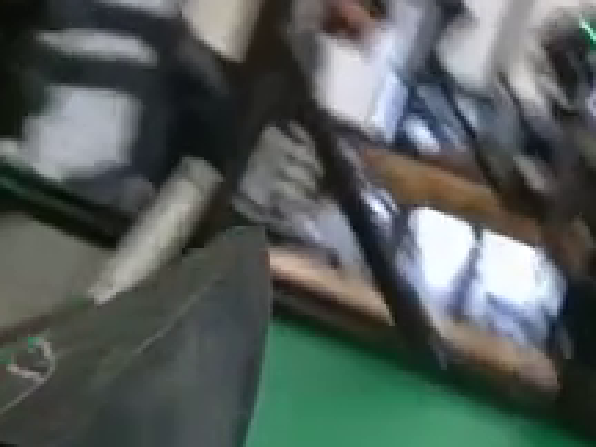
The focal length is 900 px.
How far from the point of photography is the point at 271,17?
0.788 meters

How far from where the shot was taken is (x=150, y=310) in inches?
3.41

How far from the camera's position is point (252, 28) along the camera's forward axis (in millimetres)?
792

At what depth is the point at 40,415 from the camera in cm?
6.9

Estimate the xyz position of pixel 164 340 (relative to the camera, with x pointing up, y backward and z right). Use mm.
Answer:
(-10, -81, -11)

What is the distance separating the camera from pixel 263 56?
79.5 cm

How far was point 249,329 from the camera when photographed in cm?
10.0

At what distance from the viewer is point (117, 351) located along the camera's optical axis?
0.078m

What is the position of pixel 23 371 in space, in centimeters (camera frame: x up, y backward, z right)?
(-1.1, -7.7, -2.1)

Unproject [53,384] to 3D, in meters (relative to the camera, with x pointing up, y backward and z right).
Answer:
(-0.012, -0.073, -0.018)

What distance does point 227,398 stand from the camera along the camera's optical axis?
9.5 cm

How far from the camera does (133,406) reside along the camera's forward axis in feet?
0.245
